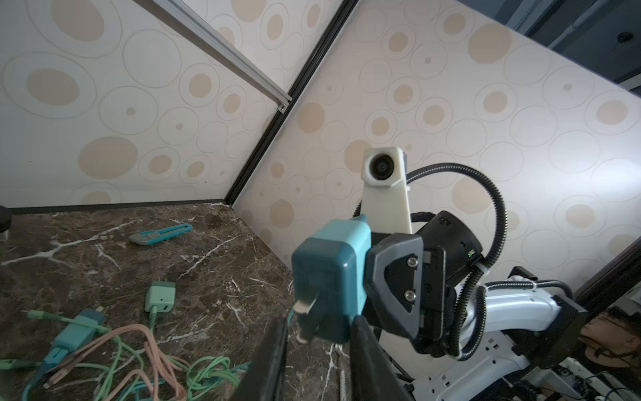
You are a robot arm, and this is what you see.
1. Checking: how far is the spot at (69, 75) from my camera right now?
Approximately 14.5 in.
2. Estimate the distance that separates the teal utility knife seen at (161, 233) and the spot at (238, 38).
Approximately 18.6 in.
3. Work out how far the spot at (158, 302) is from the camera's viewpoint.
Approximately 15.5 in.
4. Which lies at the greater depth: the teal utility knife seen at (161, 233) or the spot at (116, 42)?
The teal utility knife seen at (161, 233).
